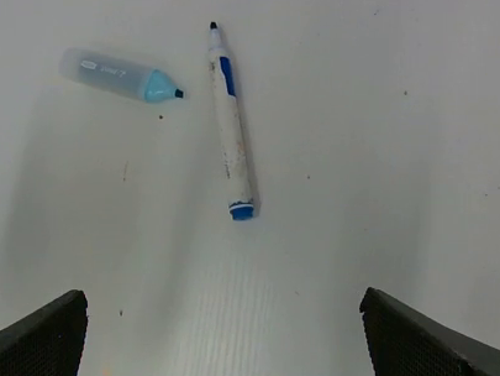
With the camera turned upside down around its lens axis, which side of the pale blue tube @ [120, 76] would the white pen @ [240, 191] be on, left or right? Left
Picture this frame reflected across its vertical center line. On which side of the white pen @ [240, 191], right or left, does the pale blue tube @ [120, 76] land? Right
